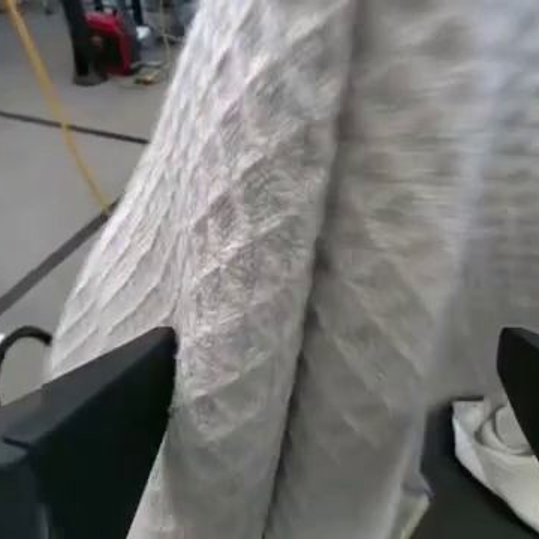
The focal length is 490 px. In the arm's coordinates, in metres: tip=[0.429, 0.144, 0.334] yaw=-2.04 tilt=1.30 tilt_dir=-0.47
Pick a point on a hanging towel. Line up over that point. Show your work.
Hanging towel: pixel (352, 225)
Where the gripper would land: (340, 359)
Gap right in the picture: about 0.000 m
Gap up in the picture: about 0.002 m
Picture right, in the arm's axes = (cos(yaw), sin(yaw)) = (cos(-2.04), sin(-2.04)) = (-0.452, -0.892)
Picture up, in the arm's axes = (-sin(yaw), cos(yaw)) = (0.892, -0.452)
Move = gap right * picture right + gap up * picture up = 0.000 * (-0.452, -0.892) + 0.002 * (0.892, -0.452) = (0.002, -0.001) m
Goal = tip + move = (0.429, 0.144) + (0.002, -0.001) = (0.431, 0.143) m
Length of the move = sqrt(0.002^2 + (-0.001)^2) = 0.002 m
Lined up to begin with (within 0.02 m)? 0.002 < 0.02, so yes
